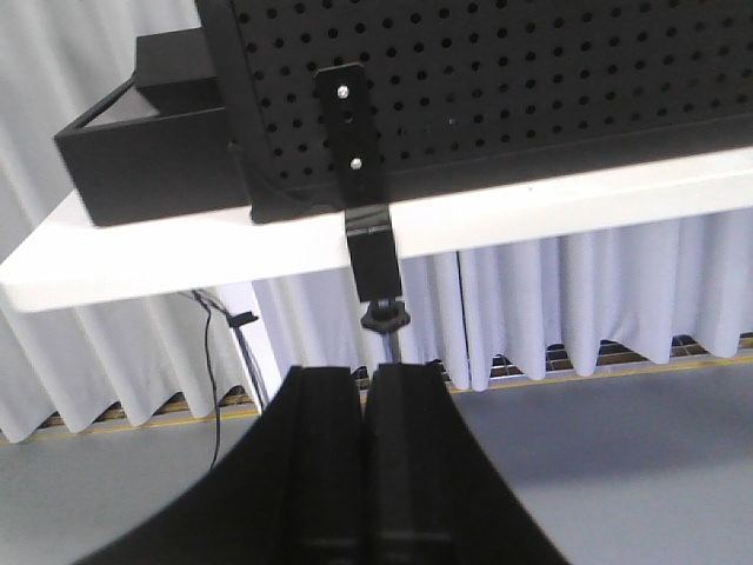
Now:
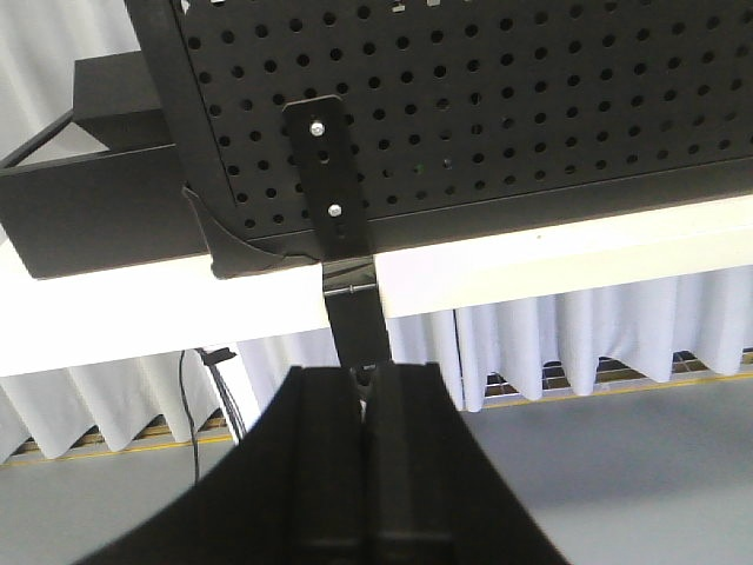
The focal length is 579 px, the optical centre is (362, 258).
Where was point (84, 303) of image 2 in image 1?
[141, 244]
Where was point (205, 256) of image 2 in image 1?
[244, 207]
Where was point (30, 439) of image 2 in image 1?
[55, 414]
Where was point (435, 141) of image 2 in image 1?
[442, 104]
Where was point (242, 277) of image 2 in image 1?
[276, 223]
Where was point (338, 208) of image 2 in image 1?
[359, 162]
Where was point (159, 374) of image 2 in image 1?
[180, 352]
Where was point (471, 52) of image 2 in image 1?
[472, 26]
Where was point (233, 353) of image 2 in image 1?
[256, 317]
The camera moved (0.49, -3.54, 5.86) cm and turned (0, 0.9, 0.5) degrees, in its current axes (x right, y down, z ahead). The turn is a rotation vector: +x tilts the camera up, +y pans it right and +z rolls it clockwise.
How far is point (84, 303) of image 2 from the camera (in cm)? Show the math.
Same point in image 1: (141, 244)
Lens distortion: small
With the camera's turn undone = (141, 244) rotated by (0, -0.9, -0.5) degrees = (130, 246)
Shift in y = 246 − 303 = -57 px
Pixels from centre = 246 − 258 = -12 px
Depth = (focal length × move down − pixels from centre × move ahead) / shift = (579 × (-3.54) − (-12) × 5.86) / (-57) = (-2049.66 − (-70.32)) / (-57) = -1979.34 / (-57) = 34.7 cm
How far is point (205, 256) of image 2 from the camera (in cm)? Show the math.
Same point in image 1: (244, 207)
Lens distortion: small
With the camera's turn undone = (244, 207) rotated by (0, -0.9, -0.5) degrees = (234, 208)
Shift in y = 208 − 256 = -48 px
Pixels from centre = 208 − 258 = -50 px
Depth = (focal length × move down − pixels from centre × move ahead) / shift = (579 × (-3.54) − (-50) × 5.86) / (-48) = (-2049.66 − (-293)) / (-48) = -1756.66 / (-48) = 36.6 cm
